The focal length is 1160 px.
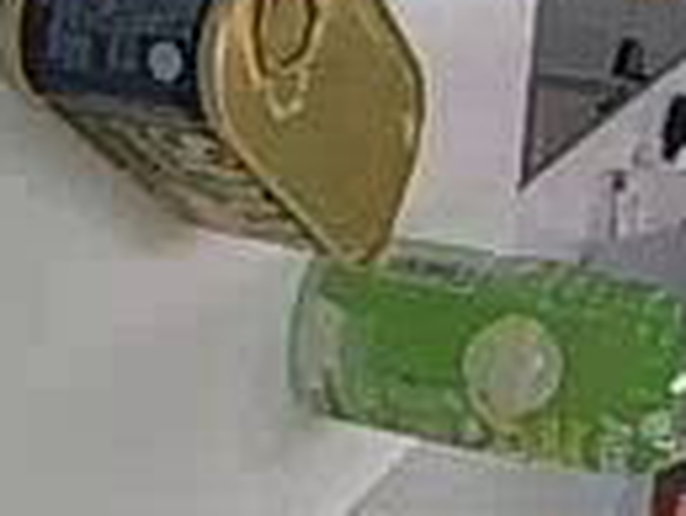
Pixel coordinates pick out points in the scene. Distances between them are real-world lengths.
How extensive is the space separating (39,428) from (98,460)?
2.5 cm

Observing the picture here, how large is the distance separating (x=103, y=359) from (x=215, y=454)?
0.07 meters

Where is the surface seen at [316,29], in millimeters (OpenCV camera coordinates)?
(-5, -48, 244)

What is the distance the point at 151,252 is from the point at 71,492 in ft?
0.19

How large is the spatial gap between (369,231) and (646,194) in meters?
1.15

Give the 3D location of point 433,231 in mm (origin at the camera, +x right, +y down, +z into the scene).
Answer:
(37, -11, 460)

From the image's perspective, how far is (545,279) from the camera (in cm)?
35.0

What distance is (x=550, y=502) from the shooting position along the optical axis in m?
0.44

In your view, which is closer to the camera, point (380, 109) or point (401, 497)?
point (380, 109)

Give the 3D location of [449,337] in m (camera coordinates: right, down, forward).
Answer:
(0.033, 0.024, 0.348)

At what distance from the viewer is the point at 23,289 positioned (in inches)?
9.99

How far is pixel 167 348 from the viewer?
1.008ft

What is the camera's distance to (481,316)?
0.35m

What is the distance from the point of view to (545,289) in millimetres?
347

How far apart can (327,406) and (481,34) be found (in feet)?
0.59

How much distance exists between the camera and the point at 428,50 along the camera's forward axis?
42.4 centimetres

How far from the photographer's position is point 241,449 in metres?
0.35

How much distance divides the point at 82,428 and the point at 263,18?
0.363ft

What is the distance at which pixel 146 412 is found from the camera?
0.994ft
